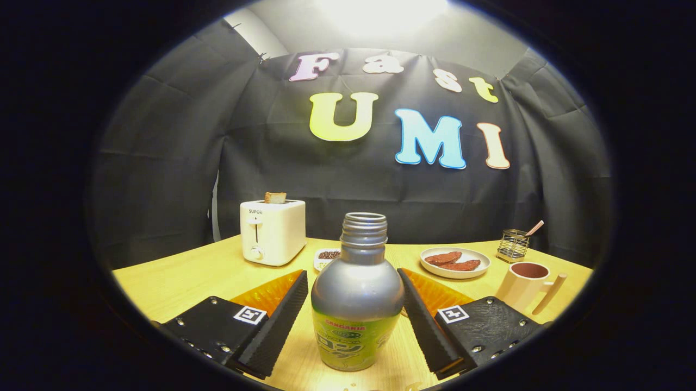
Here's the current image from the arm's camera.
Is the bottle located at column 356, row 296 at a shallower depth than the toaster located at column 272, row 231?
yes
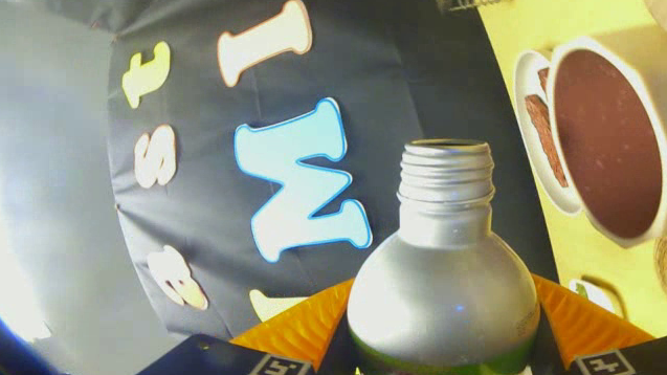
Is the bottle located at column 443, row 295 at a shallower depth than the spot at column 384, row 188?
yes
